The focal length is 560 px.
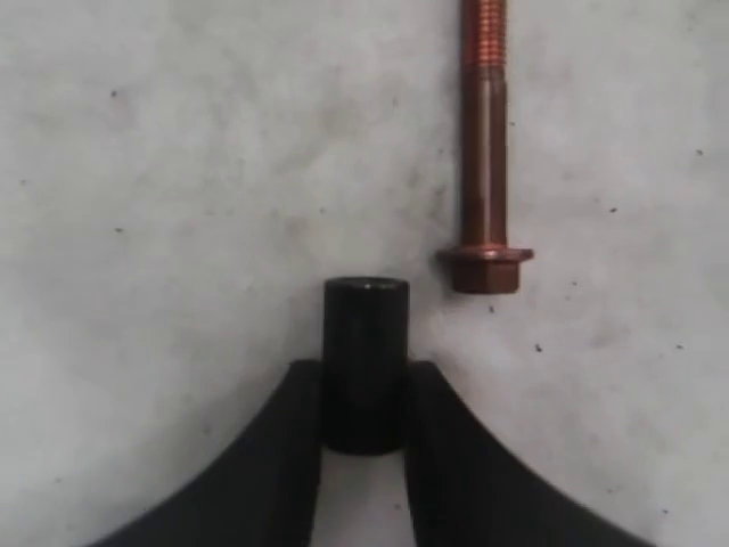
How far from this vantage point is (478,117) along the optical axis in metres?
0.121

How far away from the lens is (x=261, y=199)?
122 mm

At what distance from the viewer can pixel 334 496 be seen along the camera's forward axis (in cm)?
13.1

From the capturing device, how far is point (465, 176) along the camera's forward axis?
0.125m

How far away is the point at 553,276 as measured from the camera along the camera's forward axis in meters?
0.141

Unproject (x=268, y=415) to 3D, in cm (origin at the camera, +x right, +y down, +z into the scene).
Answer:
(-1.6, 2.7, 9.2)

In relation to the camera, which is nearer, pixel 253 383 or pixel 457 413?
pixel 457 413

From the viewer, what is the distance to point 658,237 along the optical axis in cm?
14.8

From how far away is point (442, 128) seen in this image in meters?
0.129

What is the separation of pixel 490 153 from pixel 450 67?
23 mm

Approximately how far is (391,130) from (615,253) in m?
0.067

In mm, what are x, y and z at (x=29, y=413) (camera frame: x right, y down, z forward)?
(-69, 33, 114)

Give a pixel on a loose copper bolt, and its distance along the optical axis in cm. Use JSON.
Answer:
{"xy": [483, 147], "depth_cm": 12.1}

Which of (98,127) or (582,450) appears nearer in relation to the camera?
(98,127)

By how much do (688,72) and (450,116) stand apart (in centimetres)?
6.7

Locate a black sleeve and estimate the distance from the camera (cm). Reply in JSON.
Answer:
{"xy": [366, 342], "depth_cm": 10.8}

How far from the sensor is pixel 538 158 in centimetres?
13.6

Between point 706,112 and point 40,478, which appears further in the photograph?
point 706,112

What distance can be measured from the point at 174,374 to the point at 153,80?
0.062 m
